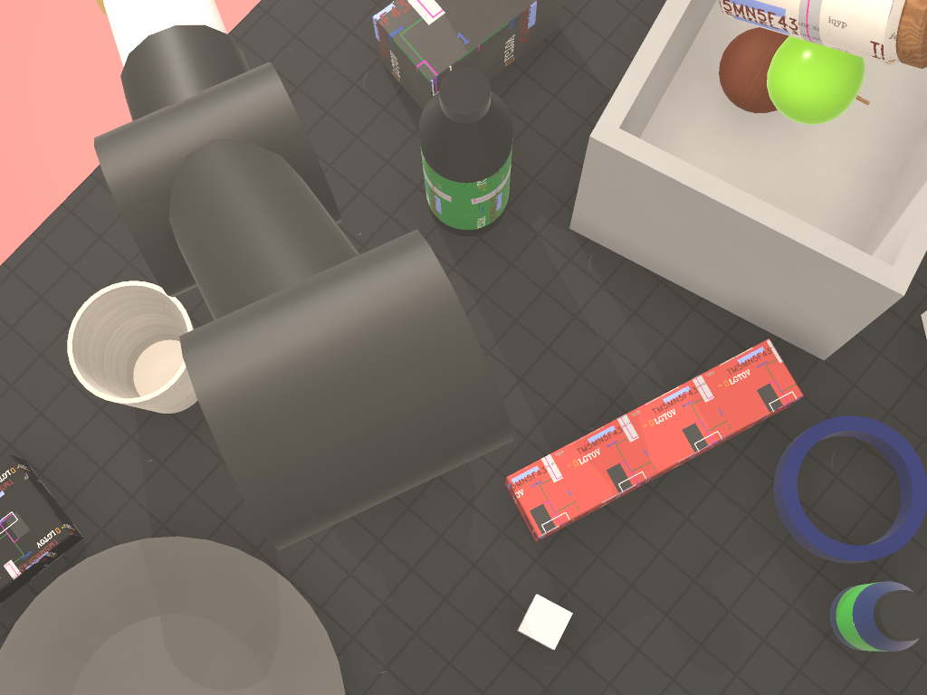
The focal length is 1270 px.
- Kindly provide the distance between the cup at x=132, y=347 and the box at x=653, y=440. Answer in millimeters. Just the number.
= 358
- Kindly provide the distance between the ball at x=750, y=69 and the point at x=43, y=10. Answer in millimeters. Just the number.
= 1370
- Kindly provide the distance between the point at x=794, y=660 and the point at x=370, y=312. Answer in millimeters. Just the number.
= 566
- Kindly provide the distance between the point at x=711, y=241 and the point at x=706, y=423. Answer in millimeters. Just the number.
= 123
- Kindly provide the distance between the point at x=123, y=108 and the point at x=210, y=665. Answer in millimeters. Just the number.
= 1229
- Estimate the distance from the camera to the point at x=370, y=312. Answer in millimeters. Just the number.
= 372
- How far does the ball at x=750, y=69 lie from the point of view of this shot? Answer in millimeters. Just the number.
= 868
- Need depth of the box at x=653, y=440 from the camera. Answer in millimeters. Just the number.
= 827
